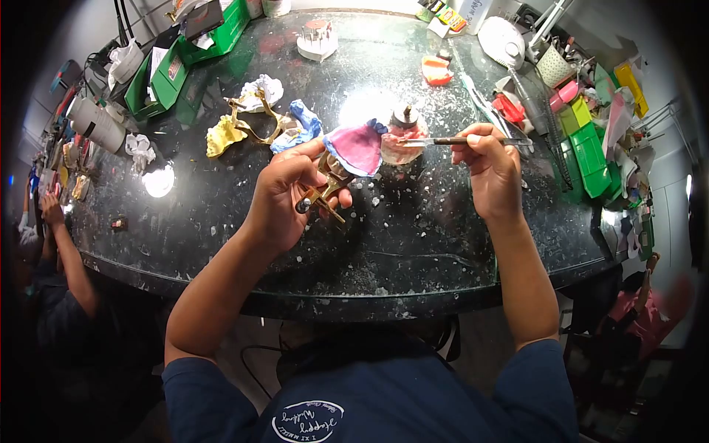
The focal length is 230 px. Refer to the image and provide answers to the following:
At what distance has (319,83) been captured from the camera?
311mm

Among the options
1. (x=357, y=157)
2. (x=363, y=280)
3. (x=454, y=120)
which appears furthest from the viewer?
(x=454, y=120)

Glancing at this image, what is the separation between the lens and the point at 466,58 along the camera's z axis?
14.01 inches

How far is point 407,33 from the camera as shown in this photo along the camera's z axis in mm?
352

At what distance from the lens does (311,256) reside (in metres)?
0.27

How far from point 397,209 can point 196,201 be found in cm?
28.4

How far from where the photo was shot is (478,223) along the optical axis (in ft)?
0.96

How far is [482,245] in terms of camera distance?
0.946ft

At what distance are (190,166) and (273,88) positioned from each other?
17.4cm

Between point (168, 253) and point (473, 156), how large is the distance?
45.5 cm

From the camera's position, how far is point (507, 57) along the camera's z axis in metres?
0.34

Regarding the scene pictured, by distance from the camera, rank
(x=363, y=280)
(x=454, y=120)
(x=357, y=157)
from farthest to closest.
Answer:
(x=454, y=120) → (x=363, y=280) → (x=357, y=157)

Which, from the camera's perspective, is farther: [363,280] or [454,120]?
[454,120]

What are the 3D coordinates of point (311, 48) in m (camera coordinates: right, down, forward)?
(-0.081, -0.279, 0.294)

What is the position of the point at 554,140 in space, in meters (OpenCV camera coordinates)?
(0.430, -0.168, 0.345)

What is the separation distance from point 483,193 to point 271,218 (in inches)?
9.18

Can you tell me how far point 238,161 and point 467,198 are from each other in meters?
0.33

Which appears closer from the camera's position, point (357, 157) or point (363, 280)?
point (357, 157)

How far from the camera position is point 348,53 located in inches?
12.85

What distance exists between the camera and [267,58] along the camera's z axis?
0.31 metres

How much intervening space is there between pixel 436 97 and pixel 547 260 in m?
0.34

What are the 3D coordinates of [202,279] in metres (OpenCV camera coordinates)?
(-0.167, 0.067, 0.191)
